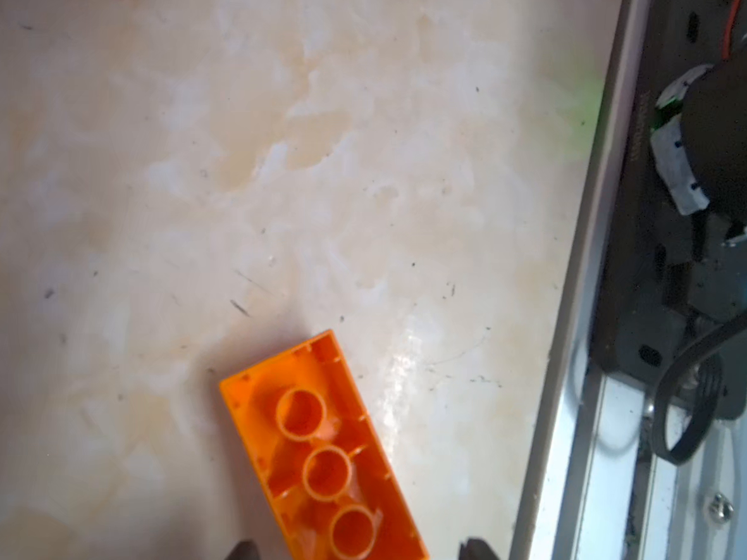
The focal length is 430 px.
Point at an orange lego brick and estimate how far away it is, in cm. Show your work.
Location: (295, 403)
Endpoints: (270, 505), (384, 456)
Apparent size = sqrt((384 - 270)^2 + (505 - 456)^2) = 124 px
True size: about 3.2 cm
Distance from the camera = focal length * true size / apparent size = 430 * 3.2 / 124 = 11.1 cm
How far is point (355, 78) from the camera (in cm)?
15.1
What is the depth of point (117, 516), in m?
0.113
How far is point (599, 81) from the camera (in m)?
0.184
